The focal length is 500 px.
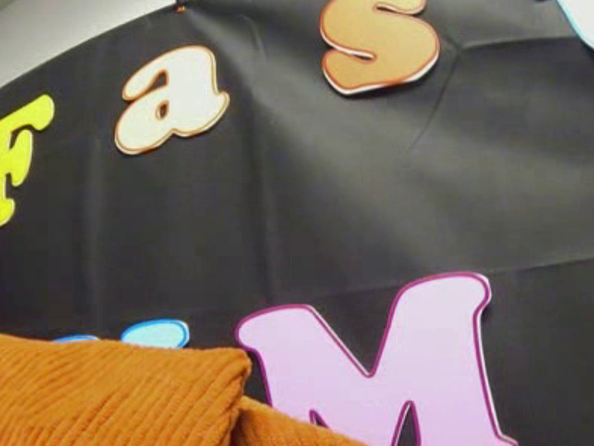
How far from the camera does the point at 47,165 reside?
0.870 meters

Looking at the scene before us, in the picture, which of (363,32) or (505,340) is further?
(363,32)

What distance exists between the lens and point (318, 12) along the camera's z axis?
0.782m

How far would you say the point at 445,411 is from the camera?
51.9cm

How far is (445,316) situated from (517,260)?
12.2 cm

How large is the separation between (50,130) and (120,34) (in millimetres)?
279

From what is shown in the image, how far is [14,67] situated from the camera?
1.593 meters

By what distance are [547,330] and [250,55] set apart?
0.682 metres

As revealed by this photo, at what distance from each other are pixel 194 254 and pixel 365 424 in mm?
369

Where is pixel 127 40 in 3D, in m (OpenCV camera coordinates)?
(-0.372, -0.450, 0.927)

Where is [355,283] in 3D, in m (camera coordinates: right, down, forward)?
(0.075, 0.088, 0.612)

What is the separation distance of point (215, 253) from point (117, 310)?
202 mm

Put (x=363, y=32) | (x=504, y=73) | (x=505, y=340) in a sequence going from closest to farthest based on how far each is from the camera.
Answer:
(x=505, y=340), (x=504, y=73), (x=363, y=32)

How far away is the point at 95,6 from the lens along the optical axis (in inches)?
60.36

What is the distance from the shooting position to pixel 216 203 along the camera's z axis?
2.385ft

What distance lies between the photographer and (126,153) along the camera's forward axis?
816 millimetres

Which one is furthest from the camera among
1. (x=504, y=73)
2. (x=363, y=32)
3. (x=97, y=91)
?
(x=97, y=91)

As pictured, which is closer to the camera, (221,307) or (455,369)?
(455,369)

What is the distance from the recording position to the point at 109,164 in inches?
32.29

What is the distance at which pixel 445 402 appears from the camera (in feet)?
1.714

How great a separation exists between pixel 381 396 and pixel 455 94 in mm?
486

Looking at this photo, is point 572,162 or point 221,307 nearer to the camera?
point 572,162

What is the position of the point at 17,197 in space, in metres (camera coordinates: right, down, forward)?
(-0.578, -0.077, 0.875)
